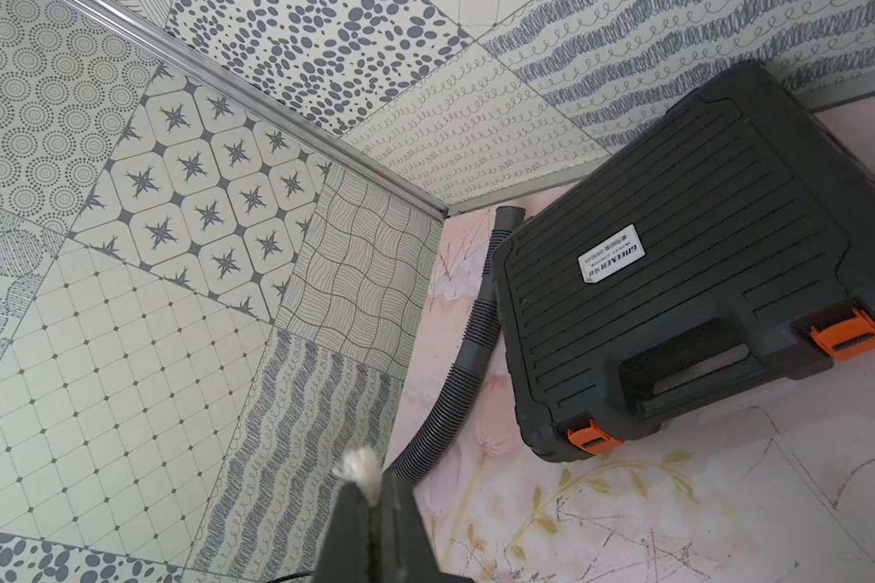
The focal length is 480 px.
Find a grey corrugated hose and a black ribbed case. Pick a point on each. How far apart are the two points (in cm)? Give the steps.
Grey corrugated hose: at (447, 403), depth ≈ 71.2 cm
Black ribbed case: at (716, 275), depth ≈ 43.0 cm
Difference in the image plane ≈ 27.8 cm
Depth difference = 71.2 - 43.0 = 28.2 cm
Distance = √(difference in the image plane² + depth difference²) = √(27.8² + 28.2²) = 39.6 cm
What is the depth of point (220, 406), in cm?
77.7
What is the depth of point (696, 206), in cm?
46.9
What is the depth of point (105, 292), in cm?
71.9
